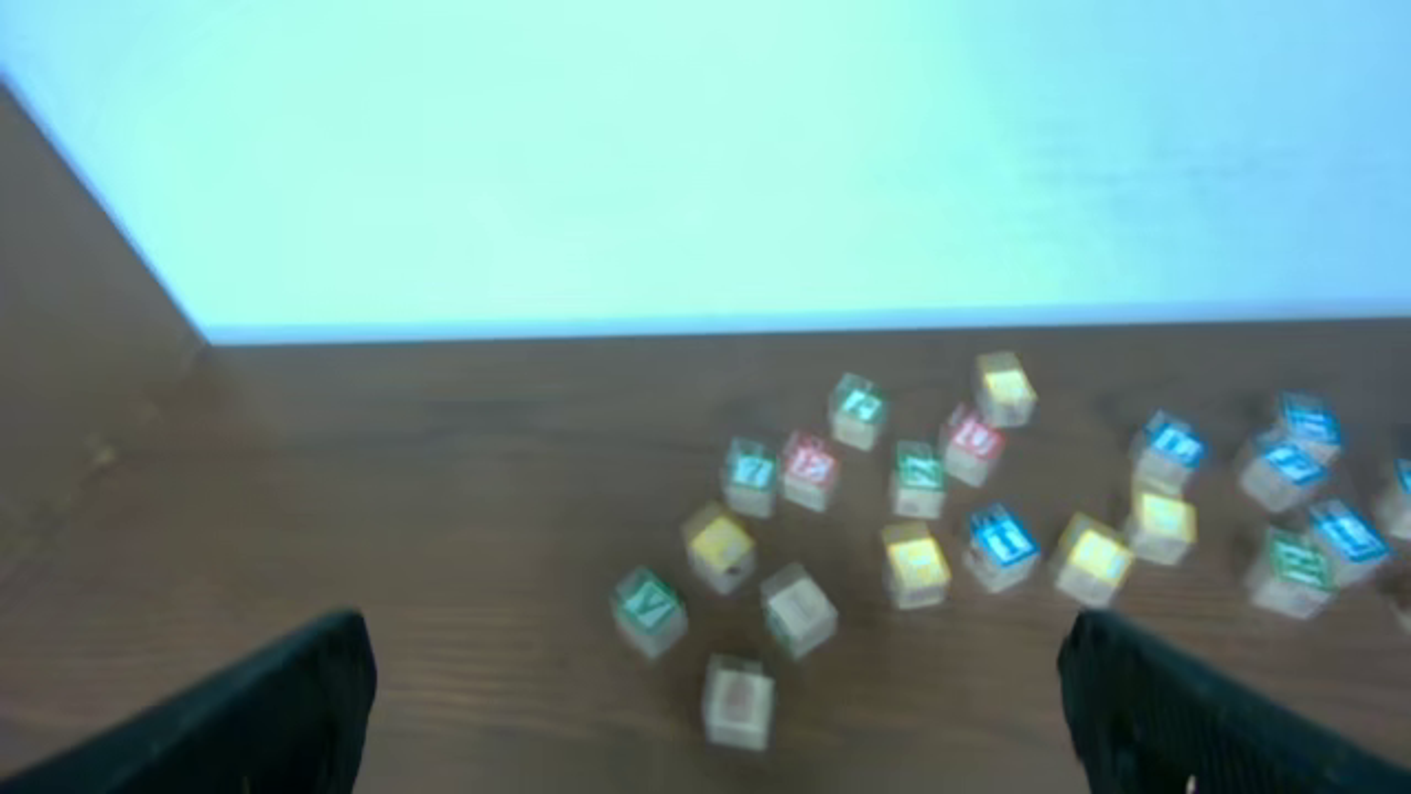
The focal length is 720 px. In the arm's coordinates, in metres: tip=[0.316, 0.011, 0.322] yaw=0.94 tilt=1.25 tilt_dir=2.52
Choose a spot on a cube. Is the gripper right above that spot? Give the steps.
Cube: pixel (801, 616)
Where the gripper would land: below the image
Gap right in the image ≈ 0.040 m
Gap up in the image ≈ 0.163 m
Image right, in the arm's axes = (cos(yaw), sin(yaw)) = (cos(0.94), sin(0.94)) = (0.590, 0.808)
Image up, in the arm's axes = (-sin(yaw), cos(yaw)) = (-0.808, 0.590)
Move = gap right × image right + gap up × image up = 0.040 × (0.590, 0.808) + 0.163 × (-0.808, 0.590) = (-0.108, 0.128) m
Target = tip + move = (0.316, 0.011) + (-0.108, 0.128) = (0.208, 0.139) m
Length of the move = √((-0.108)² + 0.128²) = 0.167 m
Lined up (within 0.02 m)? 0.167 ≥ 0.02, so no
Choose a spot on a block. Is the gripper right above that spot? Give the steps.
Block: pixel (649, 614)
Where the gripper would land: below the image
Gap right in the image ≈ -0.050 m
Gap up in the image ≈ 0.168 m
Image right, in the arm's axes = (cos(yaw), sin(yaw)) = (cos(0.94), sin(0.94)) = (0.590, 0.808)
Image up, in the arm's axes = (-sin(yaw), cos(yaw)) = (-0.808, 0.590)
Move = gap right × image right + gap up × image up = -0.050 × (0.590, 0.808) + 0.168 × (-0.808, 0.590) = (-0.165, 0.059) m
Target = tip + move = (0.316, 0.011) + (-0.165, 0.059) = (0.151, 0.070) m
Length of the move = √((-0.165)² + 0.059²) = 0.175 m
Lined up (within 0.02 m)? 0.175 ≥ 0.02, so no
